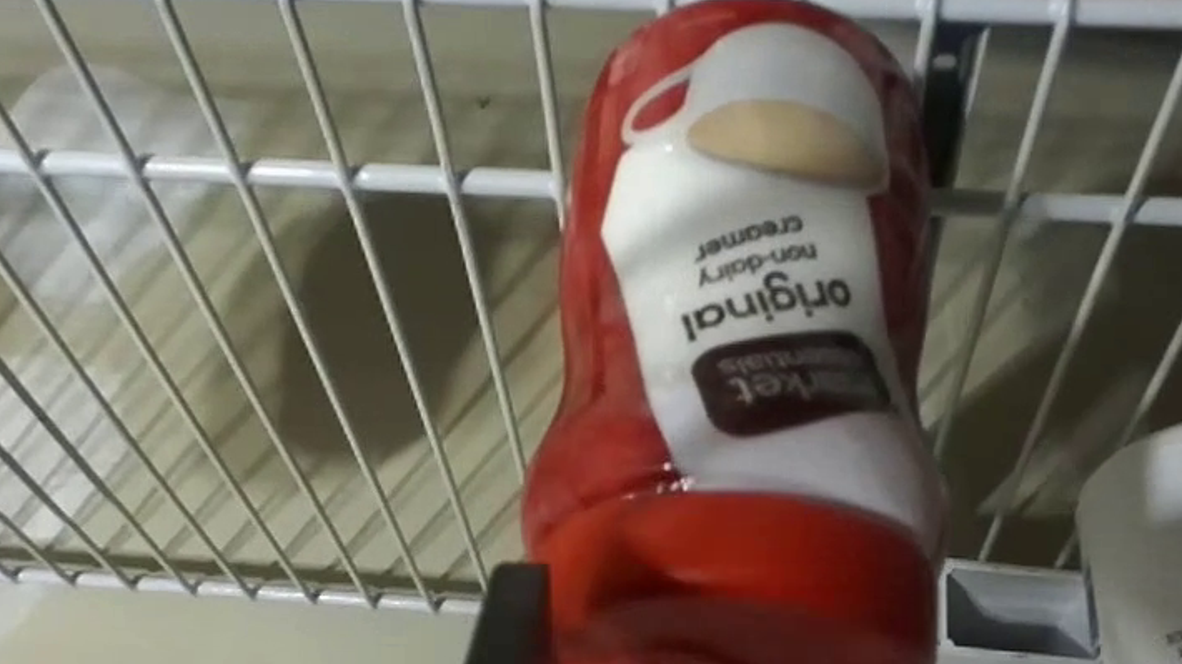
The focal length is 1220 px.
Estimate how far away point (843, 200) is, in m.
0.20
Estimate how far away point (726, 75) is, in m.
0.21
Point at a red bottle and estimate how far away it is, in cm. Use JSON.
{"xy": [733, 505], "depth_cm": 17.2}
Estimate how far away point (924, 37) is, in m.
0.24
